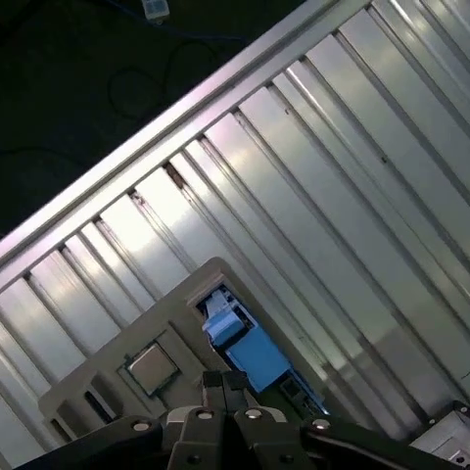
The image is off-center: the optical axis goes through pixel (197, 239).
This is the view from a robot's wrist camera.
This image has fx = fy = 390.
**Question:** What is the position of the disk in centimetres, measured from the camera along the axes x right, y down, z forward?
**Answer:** (2.5, 5.5, 19.0)

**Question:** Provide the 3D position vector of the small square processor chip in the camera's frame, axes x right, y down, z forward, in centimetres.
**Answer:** (-3.8, 10.9, 32.9)

